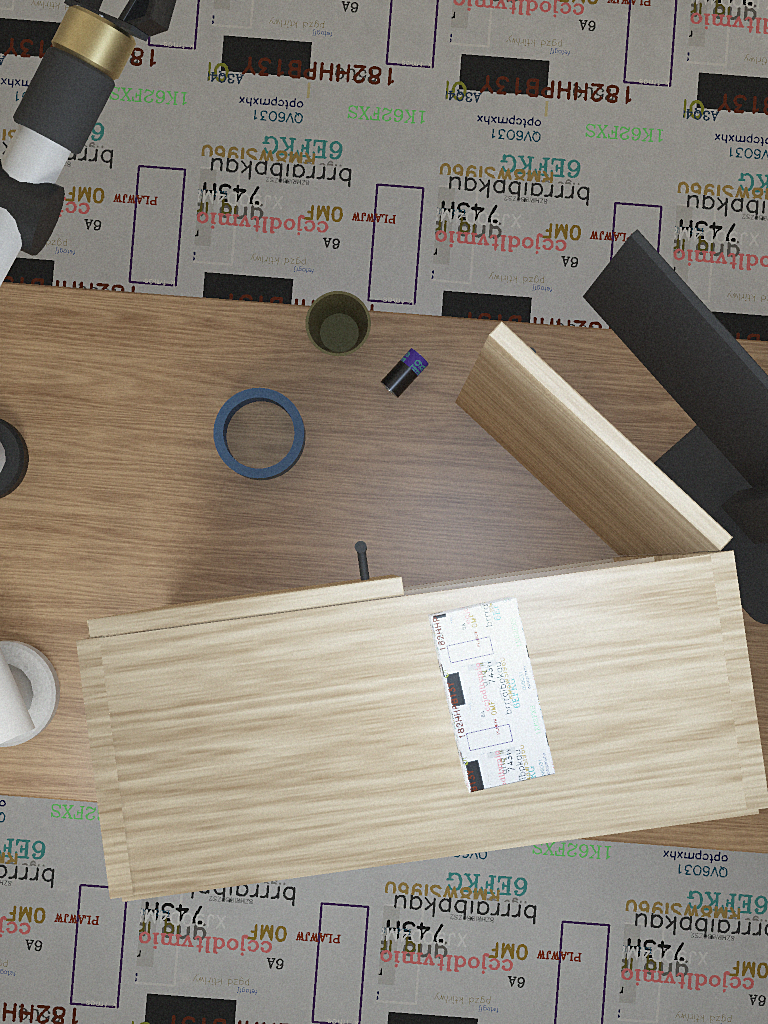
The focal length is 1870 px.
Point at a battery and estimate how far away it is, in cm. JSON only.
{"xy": [404, 372], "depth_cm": 201.8}
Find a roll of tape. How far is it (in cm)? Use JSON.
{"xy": [233, 408], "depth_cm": 199.8}
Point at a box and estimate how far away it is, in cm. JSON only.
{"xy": [491, 694], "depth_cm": 136.9}
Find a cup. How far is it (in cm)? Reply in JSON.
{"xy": [338, 323], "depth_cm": 204.1}
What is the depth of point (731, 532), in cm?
203.1
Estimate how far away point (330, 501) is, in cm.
203.9
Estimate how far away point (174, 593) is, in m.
2.035
